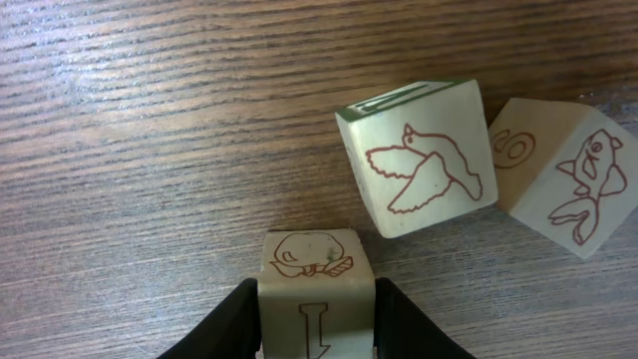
<question>Say how far the tool tip is from the pale wooden cube near (x=315, y=277). Measure in mm.</question>
<answer>13 mm.</answer>
